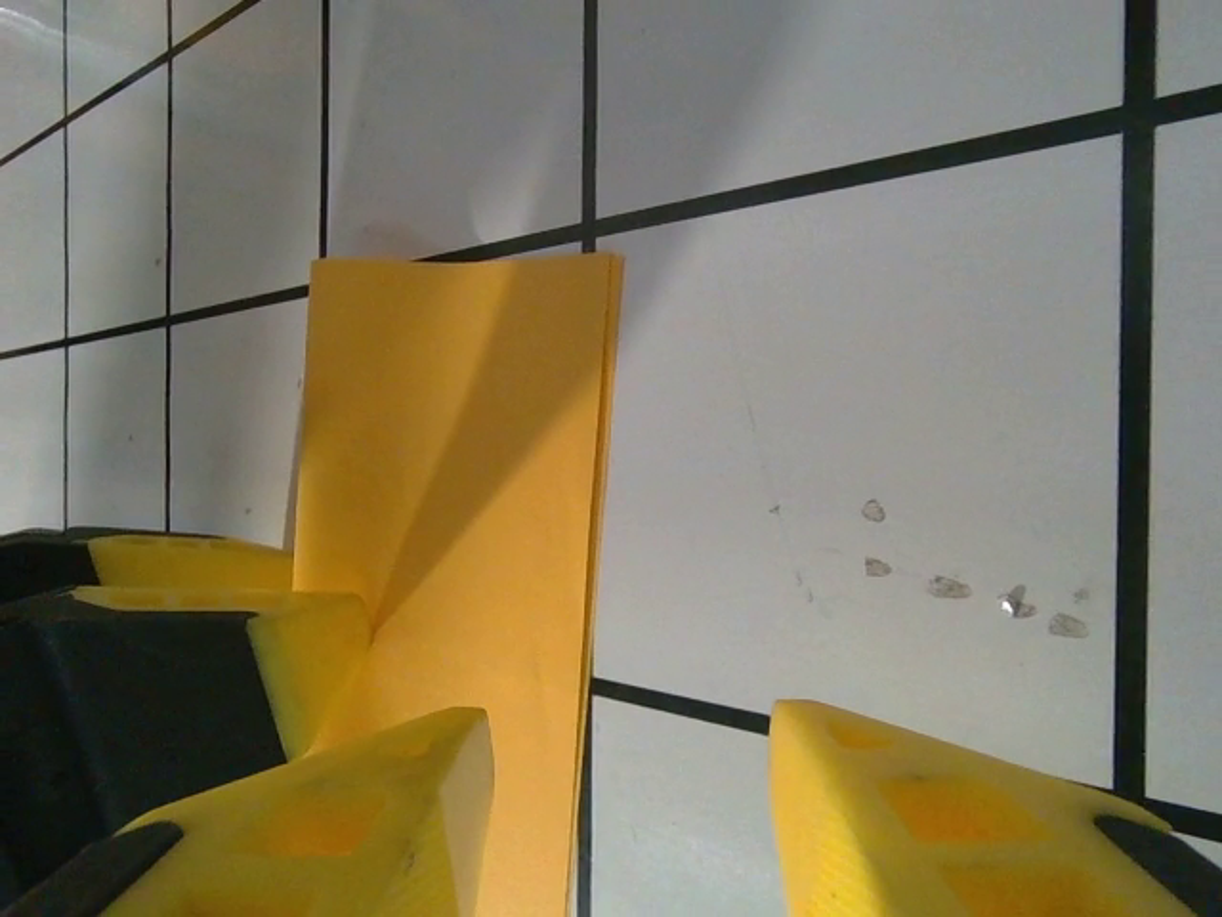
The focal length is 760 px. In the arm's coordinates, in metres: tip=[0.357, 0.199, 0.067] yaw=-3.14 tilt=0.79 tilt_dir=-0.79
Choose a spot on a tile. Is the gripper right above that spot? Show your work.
Tile: at (946, 583)
Where the gripper would land: (802, 668)
Gap right in the picture ≈ 0.025 m
Gap up in the picture ≈ 0.016 m
Picture right, in the arm's axes = (cos(yaw), sin(yaw)) = (cos(-3.14), sin(-3.14)) = (-1.000, -0.002)
Picture up, in the arm's axes = (-sin(yaw), cos(yaw)) = (0.002, -1.000)
Move = gap right × picture right + gap up × picture up = 0.025 × (-1.000, -0.002) + 0.016 × (0.002, -1.000) = (-0.025, -0.016) m
Target = tip + move = (0.357, 0.199) + (-0.025, -0.016) = (0.332, 0.183) m
Distance to move = √((-0.025)² + (-0.016)²) = 0.030 m
Lined up (within 0.02 m)? 0.030 ≥ 0.02, so no
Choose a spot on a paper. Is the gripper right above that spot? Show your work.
Paper: at (478, 440)
Where the gripper would land: (802, 668)
Gap right in the picture ≈ -0.081 m
Gap up in the picture ≈ 0.048 m
Picture right, in the arm's axes = (cos(yaw), sin(yaw)) = (cos(-3.14), sin(-3.14)) = (-1.000, -0.002)
Picture up, in the arm's axes = (-sin(yaw), cos(yaw)) = (0.002, -1.000)
Move = gap right × picture right + gap up × picture up = -0.081 × (-1.000, -0.002) + 0.048 × (0.002, -1.000) = (0.081, -0.048) m
Target = tip + move = (0.357, 0.199) + (0.081, -0.048) = (0.438, 0.151) m
Distance to move = √(0.081² + (-0.048)²) = 0.094 m
Lined up (within 0.02 m)? 0.094 ≥ 0.02, so no
